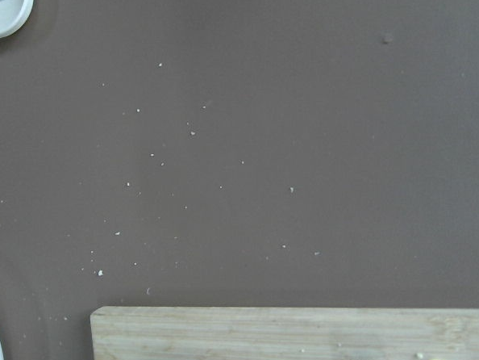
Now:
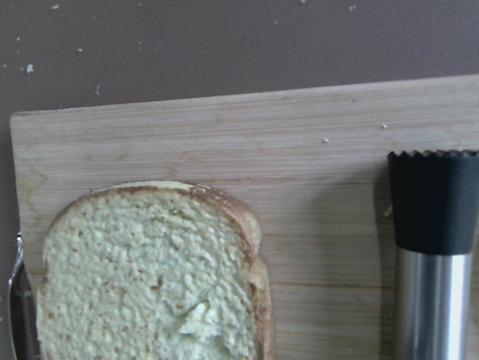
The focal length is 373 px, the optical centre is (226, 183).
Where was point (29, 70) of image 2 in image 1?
[100, 274]
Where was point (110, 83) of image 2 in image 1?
[156, 287]
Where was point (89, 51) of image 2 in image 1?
[142, 265]
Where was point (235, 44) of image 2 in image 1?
[241, 270]
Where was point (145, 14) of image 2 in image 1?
[179, 244]
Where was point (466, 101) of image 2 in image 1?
[390, 333]
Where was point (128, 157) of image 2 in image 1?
[171, 349]
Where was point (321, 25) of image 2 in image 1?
[297, 263]
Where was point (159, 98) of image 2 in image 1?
[190, 300]
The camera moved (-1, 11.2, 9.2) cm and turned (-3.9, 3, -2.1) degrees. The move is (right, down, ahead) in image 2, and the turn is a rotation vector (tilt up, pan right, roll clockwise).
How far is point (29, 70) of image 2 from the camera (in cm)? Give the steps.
Same point in image 1: (100, 274)
Lens distortion: small
With the camera's turn undone = (100, 274) rotated by (3.9, -3, 2.1) degrees = (77, 244)
Disparity in y = 244 - 70 = 174 px
Pixels from centre = 244 - 183 = 61 px
Depth = (focal length * move down - pixels from centre * move ahead) / disparity = (373 * 11.2 - 61 * 9.2) / 174 = (4177.6 - 561.2) / 174 = 3616.4 / 174 = 20.8 cm
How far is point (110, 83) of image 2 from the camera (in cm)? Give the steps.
Same point in image 1: (156, 287)
Lens distortion: small
With the camera's turn undone = (156, 287) rotated by (3.9, -3, 2.1) degrees = (134, 258)
Disparity in y = 258 - 83 = 175 px
Pixels from centre = 258 - 183 = 75 px
Depth = (focal length * move down - pixels from centre * move ahead) / disparity = (373 * 11.2 - 75 * 9.2) / 175 = (4177.6 - 690) / 175 = 3487.6 / 175 = 19.9 cm
